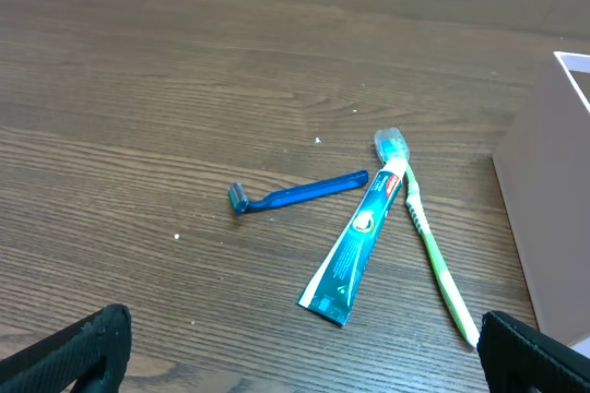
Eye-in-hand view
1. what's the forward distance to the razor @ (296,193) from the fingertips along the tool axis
about 18.5 cm
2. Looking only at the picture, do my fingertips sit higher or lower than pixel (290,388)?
higher
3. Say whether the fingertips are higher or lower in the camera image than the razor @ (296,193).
lower
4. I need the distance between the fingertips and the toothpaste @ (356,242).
about 15.2 cm
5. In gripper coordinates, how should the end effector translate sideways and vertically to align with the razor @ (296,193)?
left 0.9 cm, down 4.9 cm
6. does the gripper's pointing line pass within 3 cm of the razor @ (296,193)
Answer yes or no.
no
